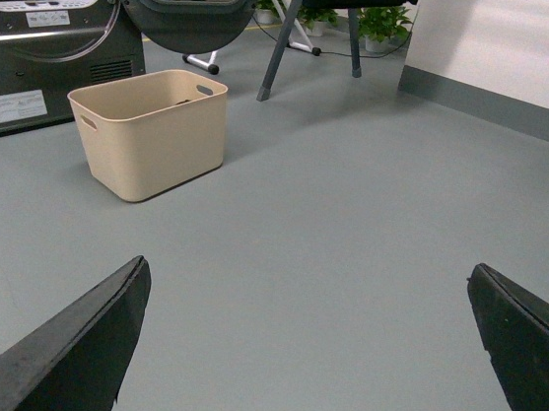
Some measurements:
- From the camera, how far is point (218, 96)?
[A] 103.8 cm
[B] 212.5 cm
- A
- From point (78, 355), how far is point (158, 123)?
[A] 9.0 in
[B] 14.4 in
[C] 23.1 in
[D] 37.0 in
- D
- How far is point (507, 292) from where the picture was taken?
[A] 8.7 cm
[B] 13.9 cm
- A
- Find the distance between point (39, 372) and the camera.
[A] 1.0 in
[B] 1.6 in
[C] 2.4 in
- C
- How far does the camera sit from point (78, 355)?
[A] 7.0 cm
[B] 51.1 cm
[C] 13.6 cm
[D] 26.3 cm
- A
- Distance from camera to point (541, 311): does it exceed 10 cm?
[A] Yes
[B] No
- B
